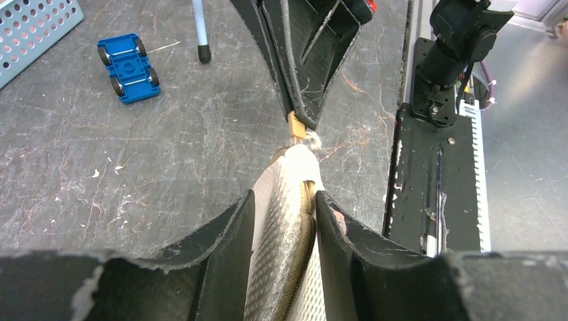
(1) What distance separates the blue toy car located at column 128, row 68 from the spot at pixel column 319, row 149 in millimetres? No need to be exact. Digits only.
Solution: 288
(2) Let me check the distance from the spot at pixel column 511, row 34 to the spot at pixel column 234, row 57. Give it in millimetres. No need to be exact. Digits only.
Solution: 578
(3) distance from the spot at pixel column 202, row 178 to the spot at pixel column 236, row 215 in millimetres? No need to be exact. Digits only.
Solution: 266
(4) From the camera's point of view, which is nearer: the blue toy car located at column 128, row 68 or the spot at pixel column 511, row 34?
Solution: blue toy car located at column 128, row 68
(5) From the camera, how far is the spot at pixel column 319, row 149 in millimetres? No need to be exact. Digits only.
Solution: 398
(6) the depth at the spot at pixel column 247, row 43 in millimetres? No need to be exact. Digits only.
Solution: 491
